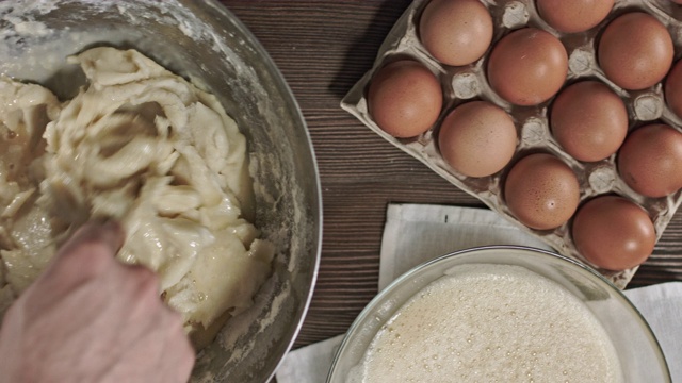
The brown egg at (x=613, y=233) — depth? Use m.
The depth is 0.532m.
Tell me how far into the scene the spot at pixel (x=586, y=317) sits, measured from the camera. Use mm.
Its depth is about 563mm.
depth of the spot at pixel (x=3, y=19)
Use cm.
The spot at pixel (x=3, y=19) sits about 50.9cm away.
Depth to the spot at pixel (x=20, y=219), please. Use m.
Close to 0.520m.
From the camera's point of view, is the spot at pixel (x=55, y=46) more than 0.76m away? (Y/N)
N
